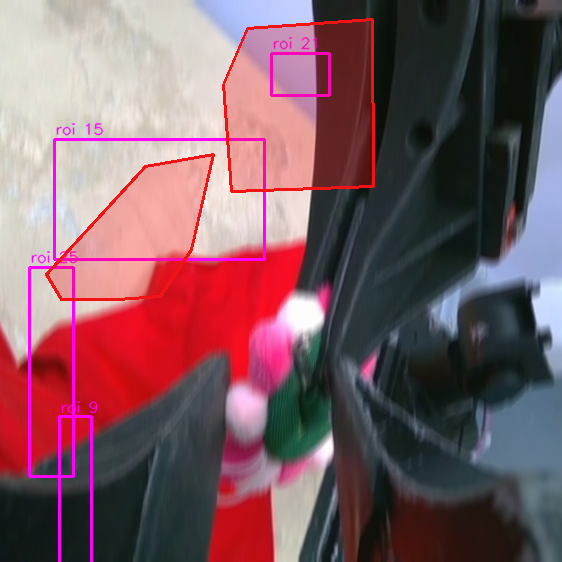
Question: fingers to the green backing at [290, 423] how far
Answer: 1.7 centimetres

